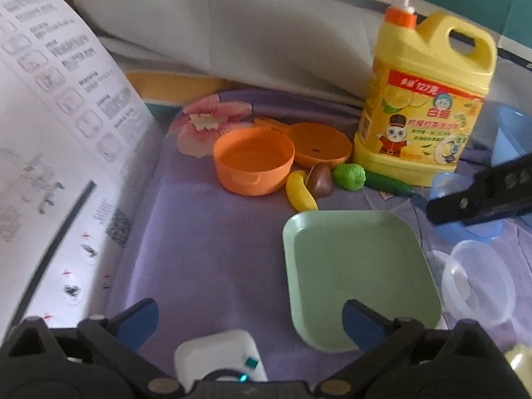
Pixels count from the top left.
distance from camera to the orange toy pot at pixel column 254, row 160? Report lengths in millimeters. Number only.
345
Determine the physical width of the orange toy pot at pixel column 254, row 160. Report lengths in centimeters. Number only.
9.2
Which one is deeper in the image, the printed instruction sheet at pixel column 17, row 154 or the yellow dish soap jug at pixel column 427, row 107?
yellow dish soap jug
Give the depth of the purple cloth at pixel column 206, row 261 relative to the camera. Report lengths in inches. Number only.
10.4
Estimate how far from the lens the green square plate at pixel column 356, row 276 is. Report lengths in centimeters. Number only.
25.4
